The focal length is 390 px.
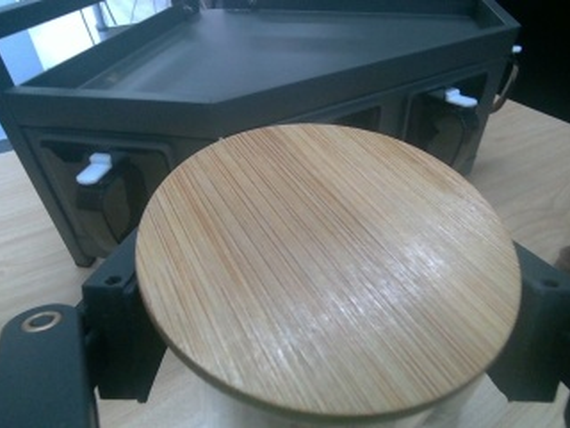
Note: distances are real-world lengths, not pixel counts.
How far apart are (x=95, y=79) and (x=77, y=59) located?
0.017 m

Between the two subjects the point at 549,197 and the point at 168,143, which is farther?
the point at 549,197

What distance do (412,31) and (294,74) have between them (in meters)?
0.152

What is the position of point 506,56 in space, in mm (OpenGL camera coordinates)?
(171, 122, -299)

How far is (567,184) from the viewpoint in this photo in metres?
0.394

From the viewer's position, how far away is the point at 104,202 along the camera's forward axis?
0.692ft

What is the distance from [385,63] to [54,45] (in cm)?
244.5

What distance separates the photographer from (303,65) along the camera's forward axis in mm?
291

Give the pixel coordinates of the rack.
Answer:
(257, 81)

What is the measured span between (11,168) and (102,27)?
1.454 m

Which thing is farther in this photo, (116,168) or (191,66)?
(191,66)

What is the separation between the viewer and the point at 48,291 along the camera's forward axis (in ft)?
0.930

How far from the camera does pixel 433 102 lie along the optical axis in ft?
0.892

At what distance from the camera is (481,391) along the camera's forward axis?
0.231 metres

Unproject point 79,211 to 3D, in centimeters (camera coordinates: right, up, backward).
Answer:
(-11.7, 0.2, -21.7)

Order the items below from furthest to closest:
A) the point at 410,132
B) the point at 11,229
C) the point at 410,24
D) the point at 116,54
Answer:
the point at 410,24, the point at 11,229, the point at 116,54, the point at 410,132

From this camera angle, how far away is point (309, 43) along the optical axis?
0.330 meters

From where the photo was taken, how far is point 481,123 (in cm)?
33.3
